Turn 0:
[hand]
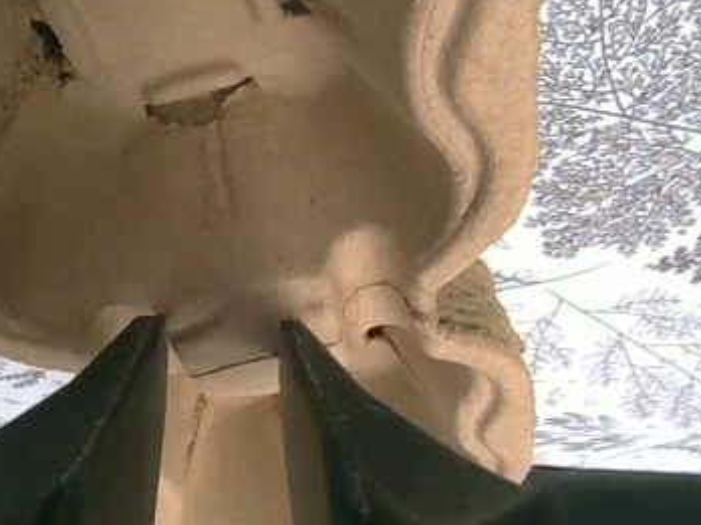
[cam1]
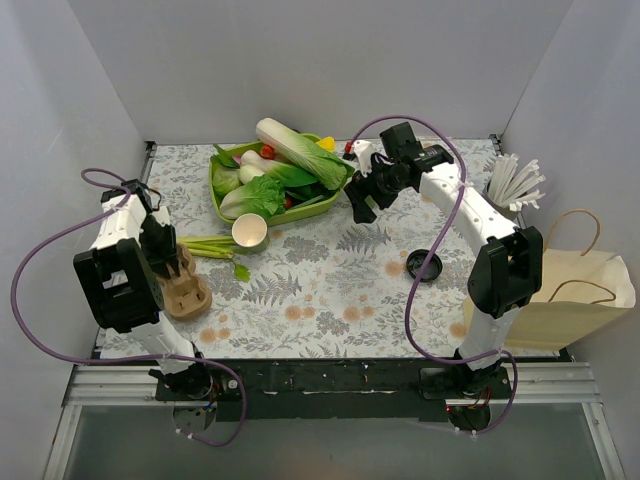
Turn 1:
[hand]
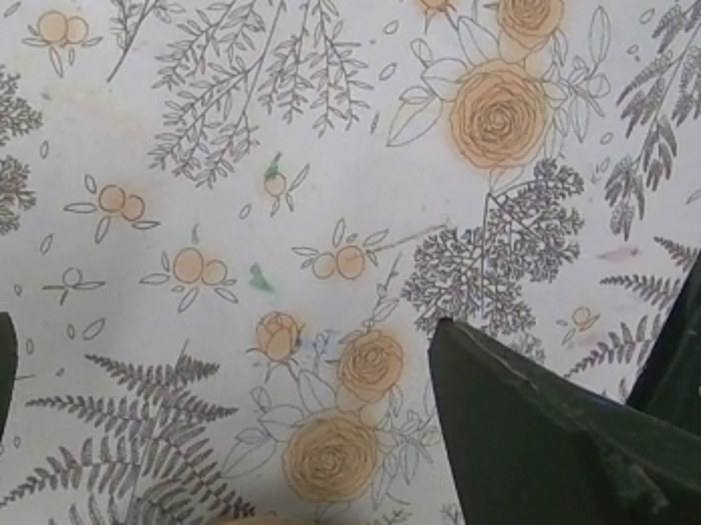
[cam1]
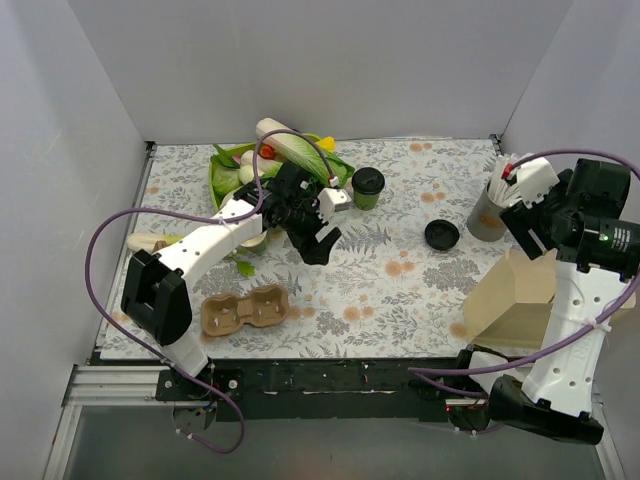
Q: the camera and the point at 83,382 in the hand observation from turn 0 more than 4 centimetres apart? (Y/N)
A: Y
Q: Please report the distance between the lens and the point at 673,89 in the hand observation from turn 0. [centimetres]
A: 21.2 centimetres
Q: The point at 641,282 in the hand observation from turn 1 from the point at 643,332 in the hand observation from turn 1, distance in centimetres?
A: 2.2 centimetres
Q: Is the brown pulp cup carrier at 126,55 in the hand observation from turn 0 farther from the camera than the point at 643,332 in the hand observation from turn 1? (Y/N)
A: N
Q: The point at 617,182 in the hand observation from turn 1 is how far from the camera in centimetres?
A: 32.9 centimetres
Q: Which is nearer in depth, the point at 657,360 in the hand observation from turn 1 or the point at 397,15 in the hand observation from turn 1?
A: the point at 397,15 in the hand observation from turn 1
